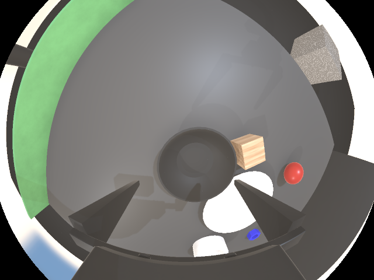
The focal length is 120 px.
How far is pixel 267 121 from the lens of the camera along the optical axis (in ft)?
0.745

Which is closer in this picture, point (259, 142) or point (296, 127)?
point (259, 142)

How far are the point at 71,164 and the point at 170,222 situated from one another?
0.292 m

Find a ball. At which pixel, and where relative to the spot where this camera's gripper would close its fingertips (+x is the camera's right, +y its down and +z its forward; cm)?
(293, 173), offset (25.5, 3.2, 7.8)

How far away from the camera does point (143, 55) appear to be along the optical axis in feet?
0.618

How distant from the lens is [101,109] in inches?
7.81

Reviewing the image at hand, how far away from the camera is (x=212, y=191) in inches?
8.08

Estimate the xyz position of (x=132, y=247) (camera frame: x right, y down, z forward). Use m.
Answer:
(-0.180, 0.356, 0.264)

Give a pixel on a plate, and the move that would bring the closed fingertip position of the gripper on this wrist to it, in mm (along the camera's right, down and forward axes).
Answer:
[233,205], offset (110, 108, 121)

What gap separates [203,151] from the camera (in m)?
0.222

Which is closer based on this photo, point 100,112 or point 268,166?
point 100,112

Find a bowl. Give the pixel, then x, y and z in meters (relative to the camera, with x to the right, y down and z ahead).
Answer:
(196, 164), at (0.018, 0.045, 0.225)

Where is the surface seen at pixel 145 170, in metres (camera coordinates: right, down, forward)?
(-0.081, 0.060, 0.224)

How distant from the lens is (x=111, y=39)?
0.172 metres

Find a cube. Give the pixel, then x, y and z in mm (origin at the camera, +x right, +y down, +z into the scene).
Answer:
[249, 150], at (103, 18, 184)

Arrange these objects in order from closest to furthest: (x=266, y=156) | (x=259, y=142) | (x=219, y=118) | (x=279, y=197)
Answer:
(x=259, y=142)
(x=219, y=118)
(x=266, y=156)
(x=279, y=197)

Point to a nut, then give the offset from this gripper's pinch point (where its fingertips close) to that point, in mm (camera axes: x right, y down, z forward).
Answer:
(253, 233), offset (211, 248, 141)

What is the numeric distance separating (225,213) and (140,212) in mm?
204

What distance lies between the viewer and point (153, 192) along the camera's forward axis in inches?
9.16

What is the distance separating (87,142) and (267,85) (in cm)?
42.0

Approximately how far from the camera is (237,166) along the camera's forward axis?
23.7 cm

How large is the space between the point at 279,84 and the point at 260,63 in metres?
0.071
